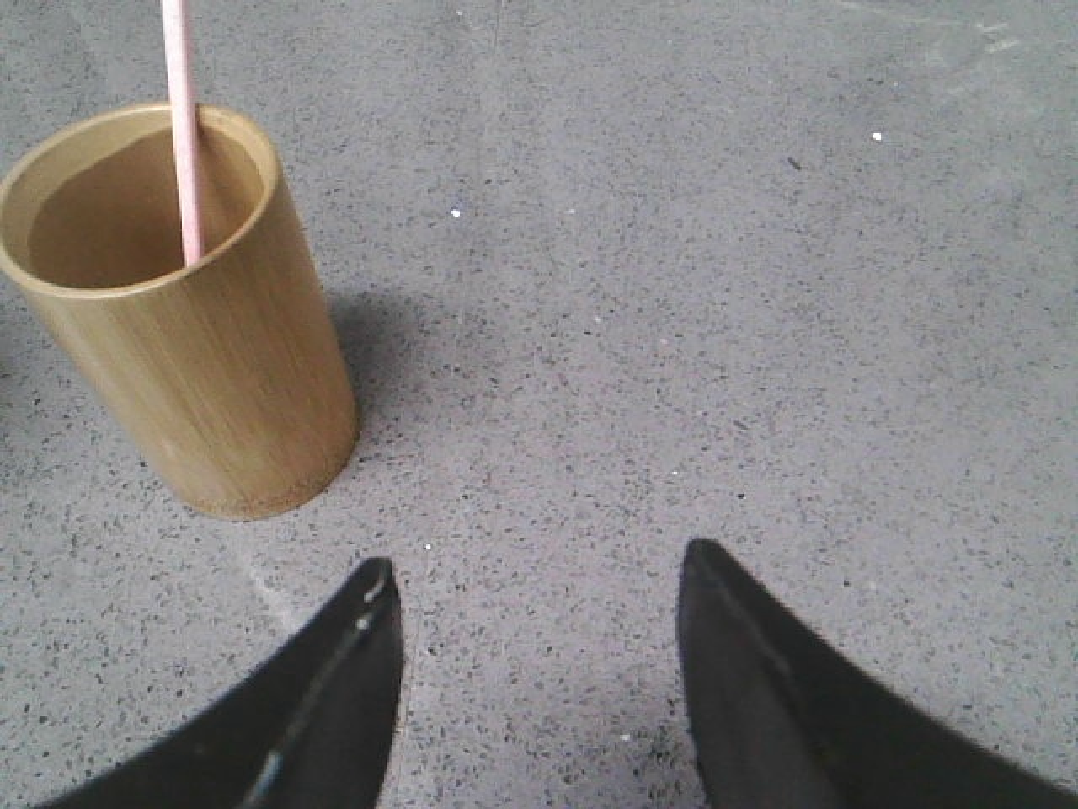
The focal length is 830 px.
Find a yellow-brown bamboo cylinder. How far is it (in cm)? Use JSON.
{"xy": [211, 354], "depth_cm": 23.9}
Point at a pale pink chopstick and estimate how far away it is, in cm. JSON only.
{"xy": [189, 201], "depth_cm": 26.5}
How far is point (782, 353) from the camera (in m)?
0.367
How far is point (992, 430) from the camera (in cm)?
34.2
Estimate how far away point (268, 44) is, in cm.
51.0
